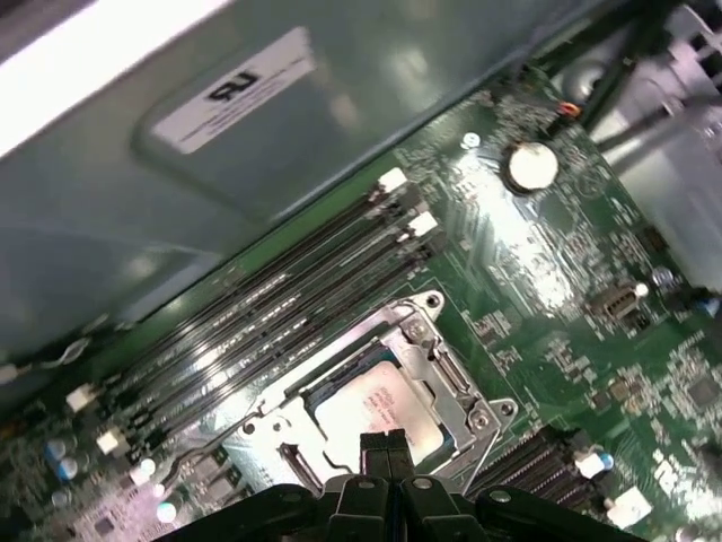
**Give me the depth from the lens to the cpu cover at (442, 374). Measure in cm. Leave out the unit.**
18.3

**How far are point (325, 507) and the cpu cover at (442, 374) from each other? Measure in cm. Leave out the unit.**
9.2

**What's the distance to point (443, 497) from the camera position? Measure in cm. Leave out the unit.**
10.4

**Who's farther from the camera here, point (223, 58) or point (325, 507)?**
point (325, 507)

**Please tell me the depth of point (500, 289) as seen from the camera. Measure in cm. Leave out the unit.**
19.0

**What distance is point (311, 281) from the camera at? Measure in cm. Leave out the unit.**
18.7

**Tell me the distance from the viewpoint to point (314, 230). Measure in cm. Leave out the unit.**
18.6

